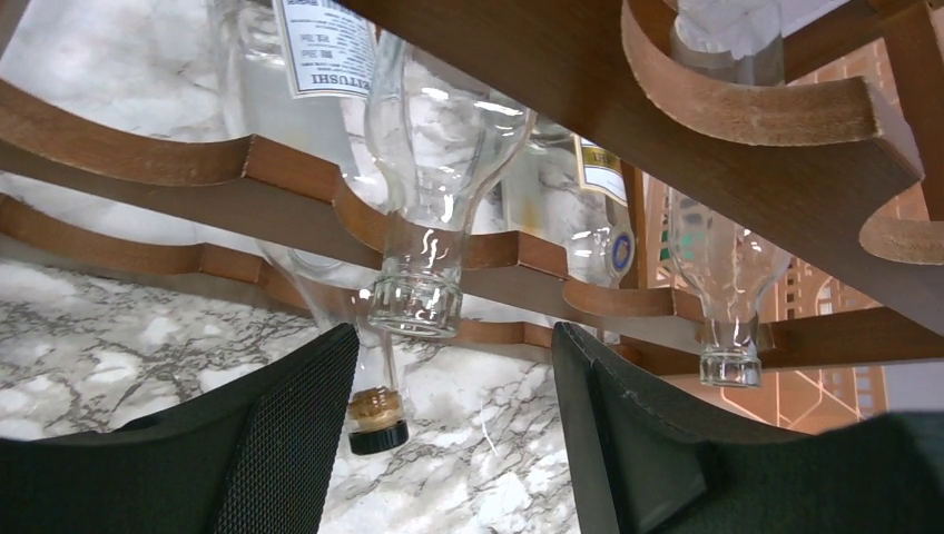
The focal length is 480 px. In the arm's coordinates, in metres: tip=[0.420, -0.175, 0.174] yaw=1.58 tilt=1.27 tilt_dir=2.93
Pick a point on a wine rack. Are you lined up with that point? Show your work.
Wine rack: at (768, 111)
Spot straight below the gripper: (437, 338)
Offset right in the picture ≈ 0.016 m
Offset up in the picture ≈ 0.032 m
Picture right, in the arm's axes = (cos(yaw), sin(yaw)) = (cos(1.58), sin(1.58)) = (-0.009, 1.000)
Picture up, in the arm's axes = (-sin(yaw), cos(yaw)) = (-1.000, -0.009)
Move = offset right × picture right + offset up × picture up = 0.016 × (-0.009, 1.000) + 0.032 × (-1.000, -0.009) = (-0.032, 0.016) m
Goal = tip + move = (0.420, -0.175) + (-0.032, 0.016) = (0.388, -0.159) m
Distance to move = √((-0.032)² + 0.016²) = 0.036 m
Lined up (within 0.02 m)? 0.036 ≥ 0.02, so no
